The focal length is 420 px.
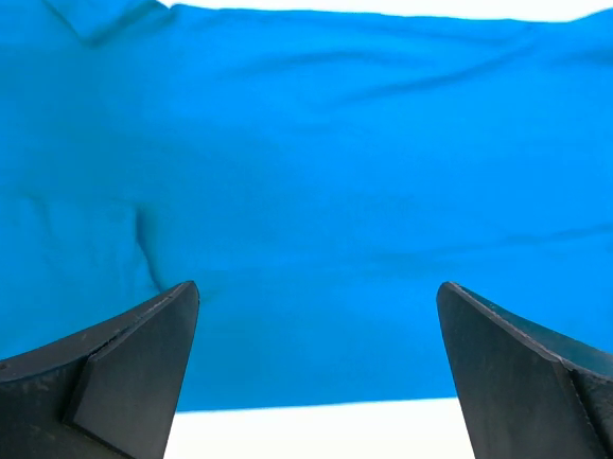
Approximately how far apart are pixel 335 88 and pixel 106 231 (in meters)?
0.21

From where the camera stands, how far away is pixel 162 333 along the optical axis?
0.12 meters

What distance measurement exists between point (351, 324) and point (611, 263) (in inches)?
8.67

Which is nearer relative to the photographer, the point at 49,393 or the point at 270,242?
the point at 49,393

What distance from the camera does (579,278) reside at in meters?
0.33

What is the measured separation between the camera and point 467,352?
0.12 m

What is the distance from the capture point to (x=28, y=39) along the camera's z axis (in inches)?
13.35

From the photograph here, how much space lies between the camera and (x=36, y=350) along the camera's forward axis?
0.09 meters

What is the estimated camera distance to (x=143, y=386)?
4.12 inches

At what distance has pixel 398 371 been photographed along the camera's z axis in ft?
1.07

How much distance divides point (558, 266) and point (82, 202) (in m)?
0.38

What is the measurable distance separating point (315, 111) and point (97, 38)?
182mm

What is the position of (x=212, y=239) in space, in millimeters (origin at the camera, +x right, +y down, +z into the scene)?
(-73, 8, 331)

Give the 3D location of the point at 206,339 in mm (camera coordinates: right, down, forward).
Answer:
(-78, 86, 327)

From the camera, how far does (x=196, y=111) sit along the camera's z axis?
1.105ft

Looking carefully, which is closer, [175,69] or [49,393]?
[49,393]

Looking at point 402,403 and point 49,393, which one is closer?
point 49,393

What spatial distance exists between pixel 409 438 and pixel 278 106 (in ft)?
0.94

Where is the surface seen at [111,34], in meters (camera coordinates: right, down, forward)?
(-0.154, -0.155, 0.338)

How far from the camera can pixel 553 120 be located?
33.7 cm

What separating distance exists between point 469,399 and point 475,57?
12.07 inches
